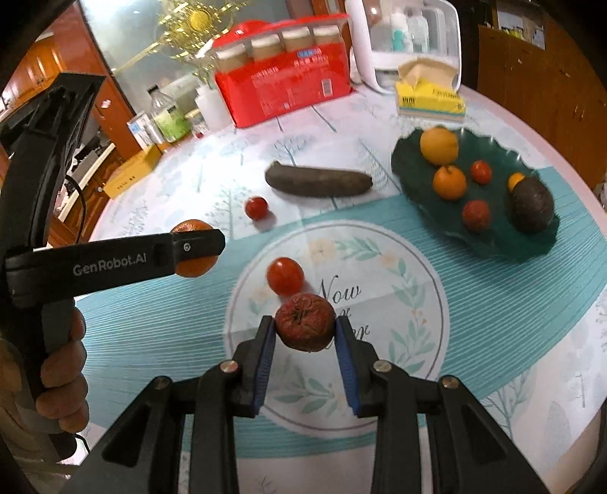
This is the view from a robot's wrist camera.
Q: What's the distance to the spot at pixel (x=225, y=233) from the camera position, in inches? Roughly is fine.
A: 11
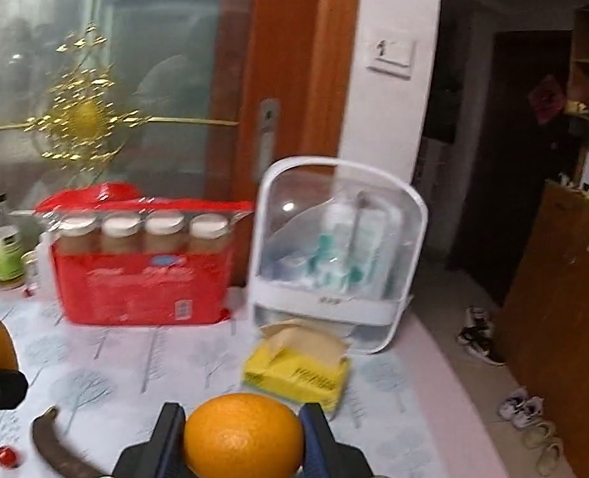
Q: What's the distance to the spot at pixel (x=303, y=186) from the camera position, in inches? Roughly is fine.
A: 23
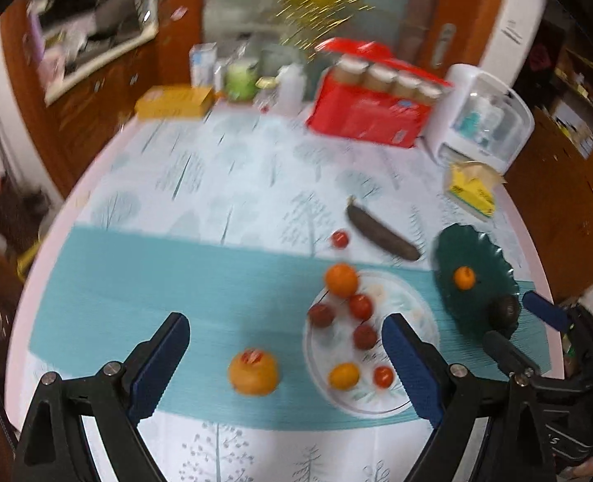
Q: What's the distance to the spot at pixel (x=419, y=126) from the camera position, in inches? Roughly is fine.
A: 20
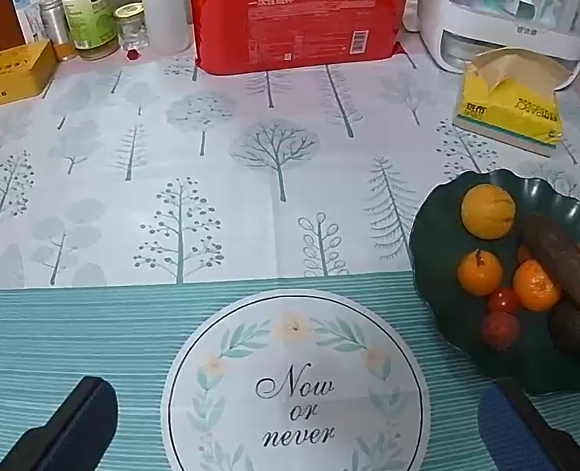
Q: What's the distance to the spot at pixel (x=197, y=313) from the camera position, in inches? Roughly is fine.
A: 14
